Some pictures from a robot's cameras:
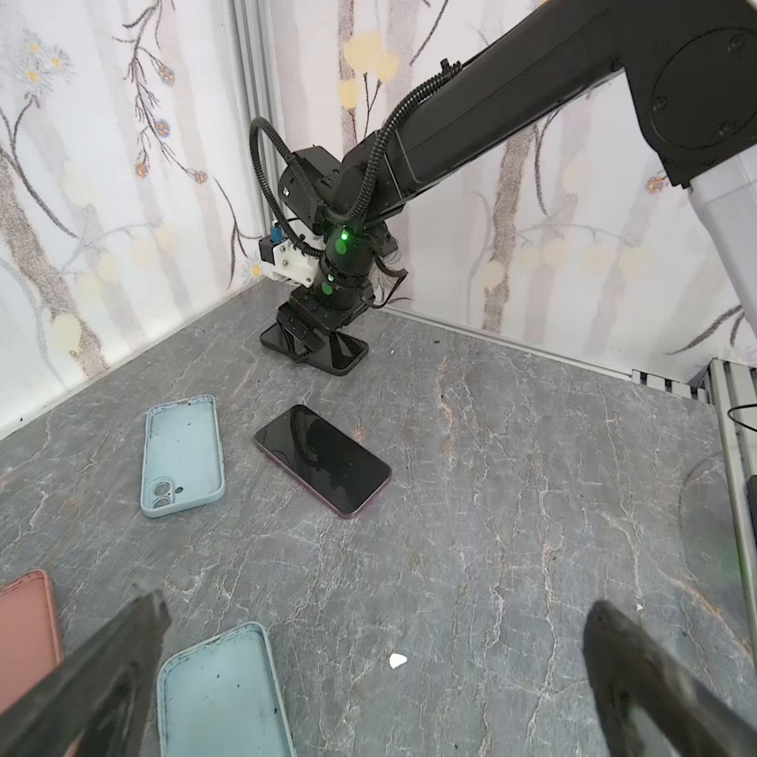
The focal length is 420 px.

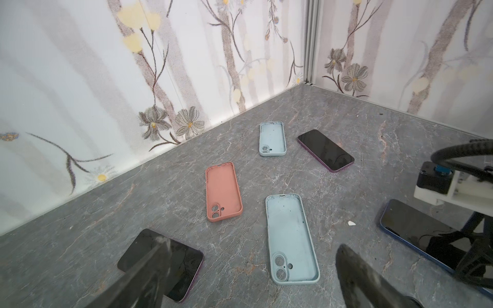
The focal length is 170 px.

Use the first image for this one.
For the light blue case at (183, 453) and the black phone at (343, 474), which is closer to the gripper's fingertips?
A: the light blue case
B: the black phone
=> B
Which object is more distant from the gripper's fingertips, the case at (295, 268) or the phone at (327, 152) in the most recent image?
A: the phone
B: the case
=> A
